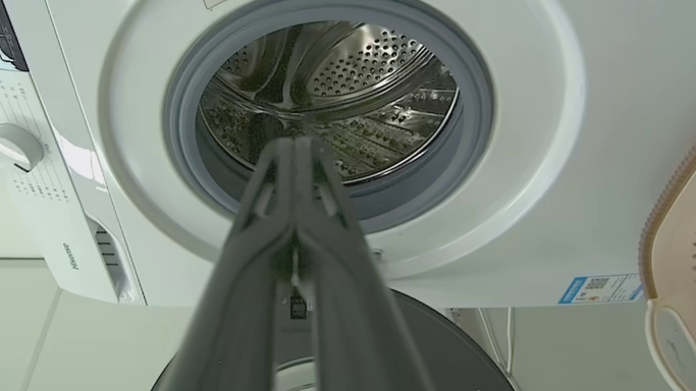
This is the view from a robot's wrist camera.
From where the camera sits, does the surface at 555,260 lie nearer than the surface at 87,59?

nope

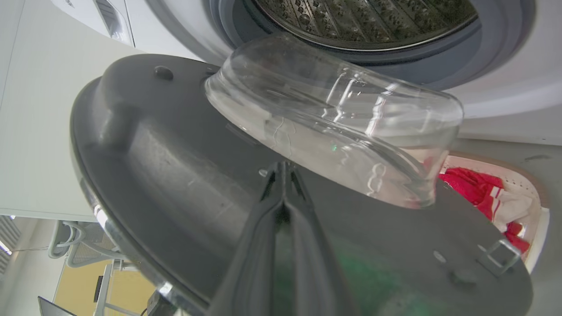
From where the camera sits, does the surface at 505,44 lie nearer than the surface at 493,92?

yep

